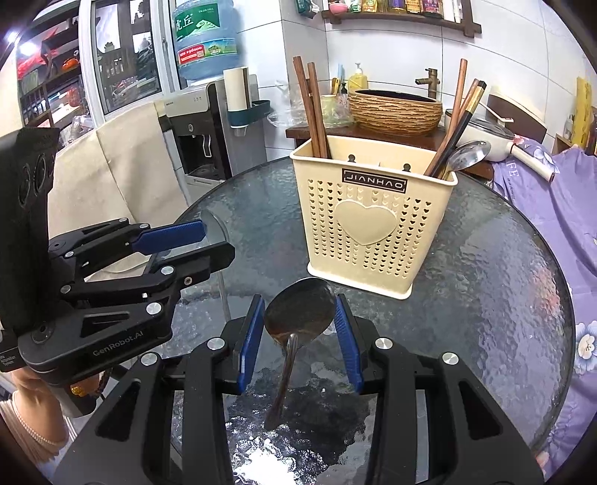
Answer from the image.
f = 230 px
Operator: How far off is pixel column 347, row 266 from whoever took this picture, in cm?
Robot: 25.8 cm
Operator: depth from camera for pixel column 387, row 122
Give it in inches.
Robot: 26.5 in
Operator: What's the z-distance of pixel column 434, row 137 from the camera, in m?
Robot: 0.704 m
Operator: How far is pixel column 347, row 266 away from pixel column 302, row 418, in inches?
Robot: 6.7 in
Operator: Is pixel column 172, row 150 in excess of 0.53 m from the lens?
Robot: yep
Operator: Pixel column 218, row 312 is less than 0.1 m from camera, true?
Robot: nope
